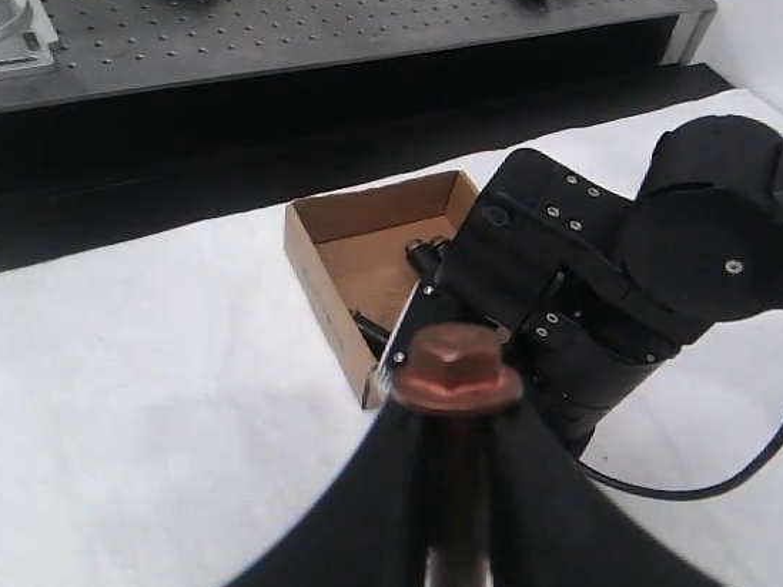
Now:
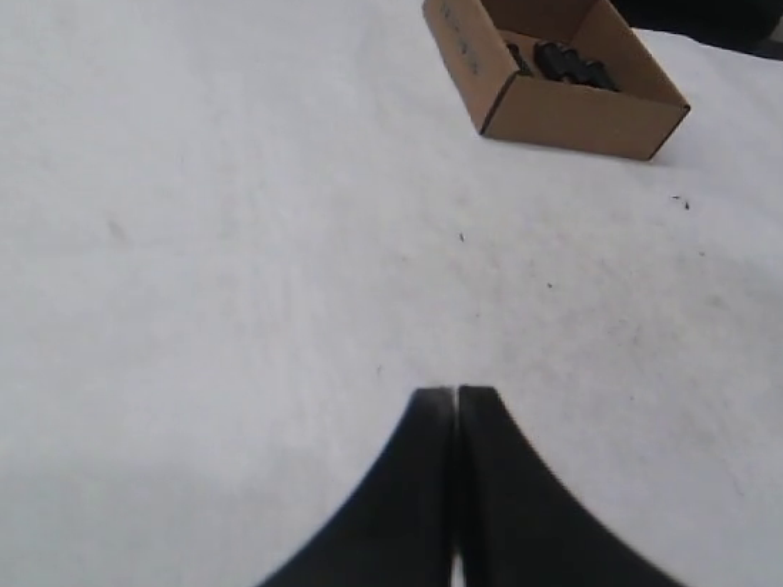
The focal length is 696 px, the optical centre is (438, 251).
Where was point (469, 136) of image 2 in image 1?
[351, 414]
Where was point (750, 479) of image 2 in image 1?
out of view
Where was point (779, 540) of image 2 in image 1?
out of view
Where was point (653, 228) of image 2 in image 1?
hidden
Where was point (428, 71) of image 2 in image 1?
[300, 342]
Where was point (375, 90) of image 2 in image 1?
[247, 405]
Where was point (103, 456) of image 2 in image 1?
out of view
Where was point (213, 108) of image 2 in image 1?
[83, 534]
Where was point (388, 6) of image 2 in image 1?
[249, 265]
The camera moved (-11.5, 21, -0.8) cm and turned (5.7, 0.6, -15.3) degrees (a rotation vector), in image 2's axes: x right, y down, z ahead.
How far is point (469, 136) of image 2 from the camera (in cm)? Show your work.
Match in image 1: (351, 414)
Lens distortion: small
Corrected for the turn = (351, 414) rotated by (-5.7, -0.6, 15.3) degrees = (291, 458)
Parallax in y = 458 - 136 = 322 px
Pixels from centre = 458 - 251 = 207 px
Depth = (focal length * move down - pixels from centre * move ahead) / parallax = (696 * 21 - 207 * (-0.8)) / 322 = (14616 - (-165.6)) / 322 = 14781.6 / 322 = 45.9 cm
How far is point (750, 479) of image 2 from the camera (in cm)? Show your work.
Match in image 1: out of view, so can't triangulate
Depth: about 34.3 cm
